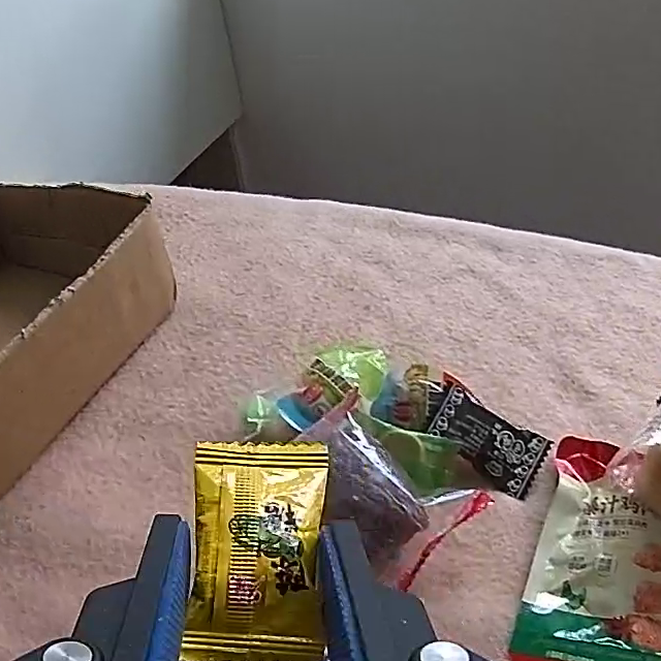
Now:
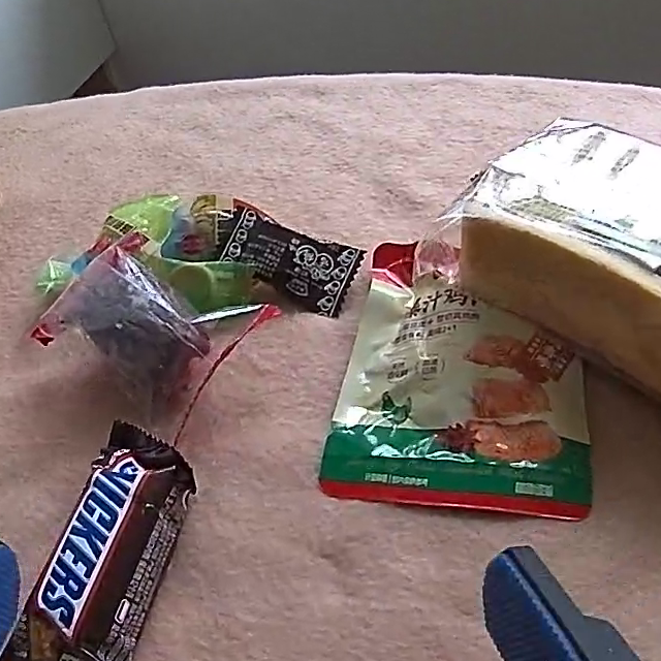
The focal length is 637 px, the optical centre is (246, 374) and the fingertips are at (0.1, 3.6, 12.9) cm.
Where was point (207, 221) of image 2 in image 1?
[419, 390]
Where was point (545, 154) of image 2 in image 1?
out of view
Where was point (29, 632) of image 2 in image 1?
out of view
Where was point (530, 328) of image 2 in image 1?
out of view
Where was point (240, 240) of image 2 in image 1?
[448, 415]
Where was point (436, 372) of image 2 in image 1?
[610, 570]
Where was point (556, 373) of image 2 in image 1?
out of view
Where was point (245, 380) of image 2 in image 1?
[447, 552]
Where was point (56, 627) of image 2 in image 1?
out of view
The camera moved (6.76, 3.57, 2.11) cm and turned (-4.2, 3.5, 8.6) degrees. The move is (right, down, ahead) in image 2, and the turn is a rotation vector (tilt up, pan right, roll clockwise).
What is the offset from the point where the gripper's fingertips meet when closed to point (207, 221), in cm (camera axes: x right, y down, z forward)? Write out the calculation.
In image 1: (419, 390)
Lens distortion: small
Corrected for the turn = (419, 390) rotated by (4.2, -3.5, -8.6) degrees = (375, 321)
Parallax in x = 375 - 207 = 168 px
Pixels from centre = 375 - 246 = 129 px
Depth = (focal length · move right - pixels from centre · move ahead) / parallax = (637 · 6.76 - 129 · 2.11) / 168 = (4306.12 - 272.19) / 168 = 4033.93 / 168 = 24.0 cm
Right of the camera = (x - centre x) · depth / focal length = (207 - 246) · 24.0 / 637 = -1.5 cm
Down from the camera = (y - centre y) · depth / focal length = (221 - 374) · 24.0 / 637 = -5.8 cm
Offset = (right, down, depth) - fingertips = (-1.5, -5.8, 24.0) - (0.1, 3.6, 12.9) = (-1.6, -9.4, 11.1) cm
If I closed now, would that point be between the fingertips? no
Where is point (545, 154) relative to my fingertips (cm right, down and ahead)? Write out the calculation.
In image 1: out of view, so can't triangulate
Depth ≈ 18.0 cm
Right of the camera ≈ 9.6 cm
Down from the camera ≈ -7.1 cm
Offset = (right, down, depth) - fingertips = (9.6, -7.1, 18.0) - (0.1, 3.6, 12.9) = (9.5, -10.7, 5.1) cm
If I closed now, would that point be between the fingertips? no
